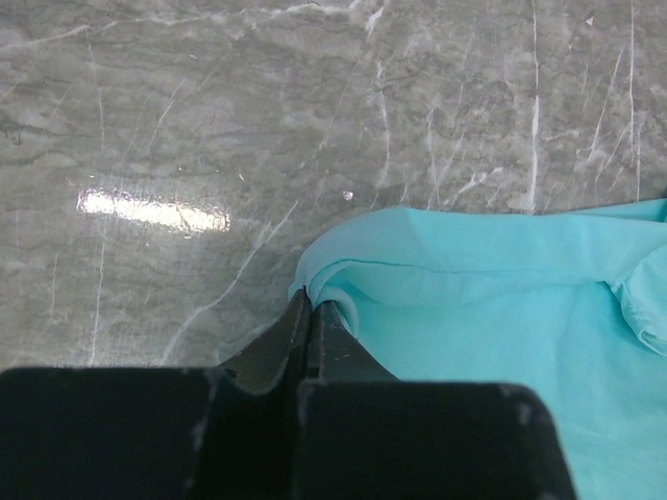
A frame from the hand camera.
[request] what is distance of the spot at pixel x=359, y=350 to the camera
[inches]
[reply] 3.6in
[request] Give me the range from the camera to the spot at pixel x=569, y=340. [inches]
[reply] 12.4in
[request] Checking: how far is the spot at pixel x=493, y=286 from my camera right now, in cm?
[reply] 28.5cm
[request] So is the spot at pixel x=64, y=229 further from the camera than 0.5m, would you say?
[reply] no
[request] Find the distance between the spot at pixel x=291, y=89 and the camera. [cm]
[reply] 25.6cm
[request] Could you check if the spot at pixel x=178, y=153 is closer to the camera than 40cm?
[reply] yes
